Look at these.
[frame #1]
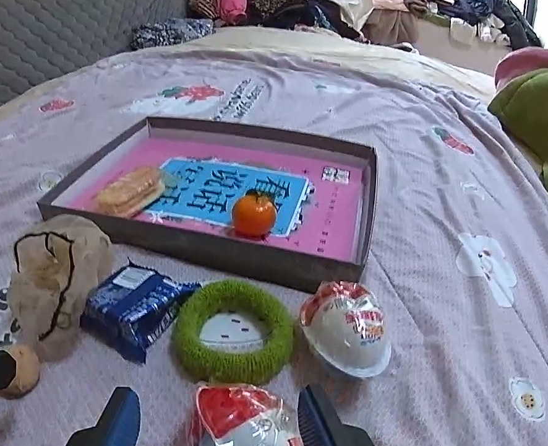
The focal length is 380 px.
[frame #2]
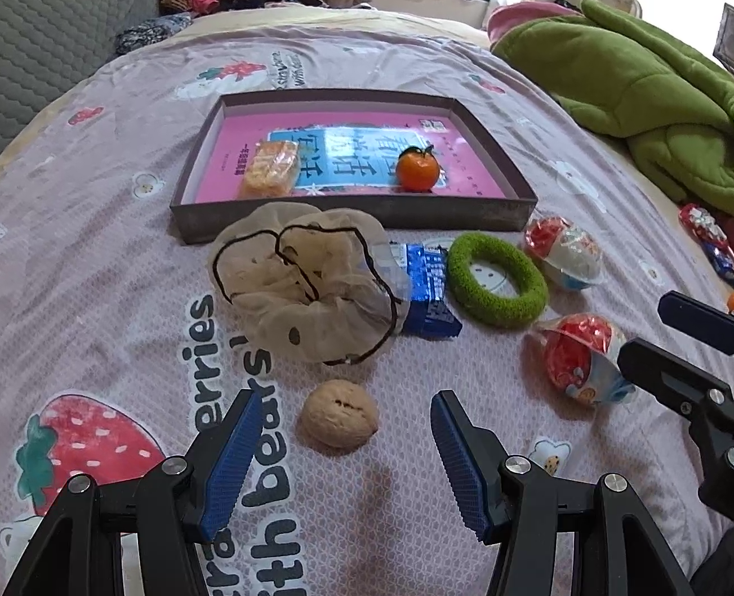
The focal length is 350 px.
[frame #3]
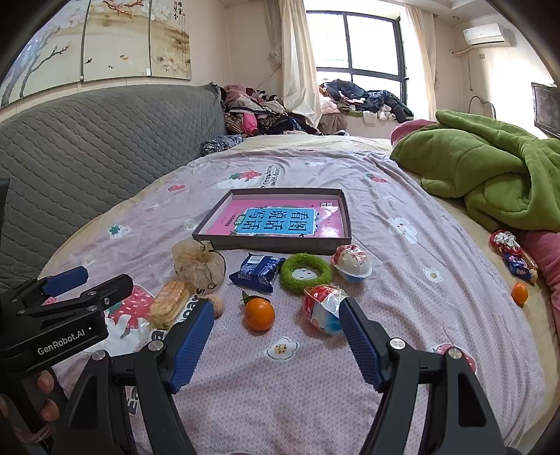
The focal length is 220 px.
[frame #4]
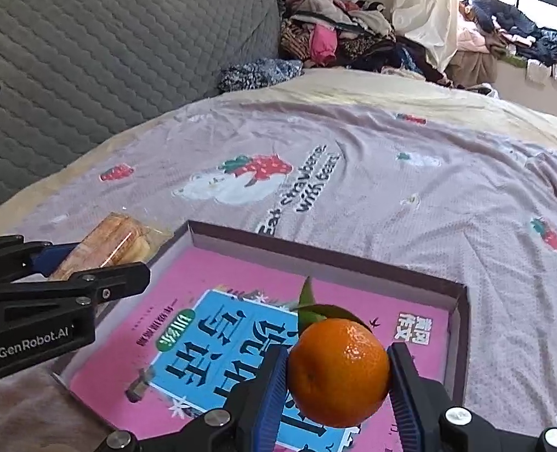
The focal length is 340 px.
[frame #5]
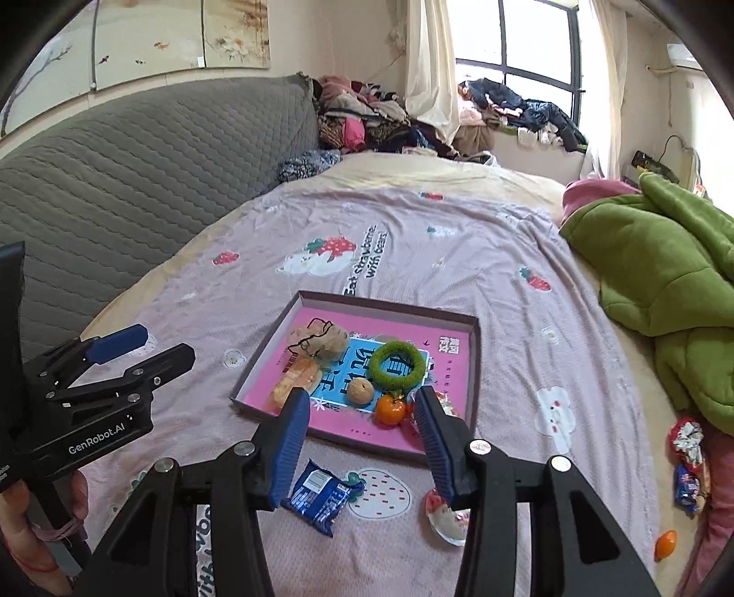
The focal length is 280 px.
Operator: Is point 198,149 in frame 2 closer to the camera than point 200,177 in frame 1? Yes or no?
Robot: yes
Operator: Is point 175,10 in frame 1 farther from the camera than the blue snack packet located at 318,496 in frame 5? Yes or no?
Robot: yes
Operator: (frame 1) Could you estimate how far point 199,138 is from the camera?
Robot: 0.486 meters
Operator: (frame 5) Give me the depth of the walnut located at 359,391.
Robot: 0.333 meters
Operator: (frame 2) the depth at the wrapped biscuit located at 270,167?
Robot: 0.256 meters
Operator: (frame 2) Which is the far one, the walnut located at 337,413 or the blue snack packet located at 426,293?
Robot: the blue snack packet
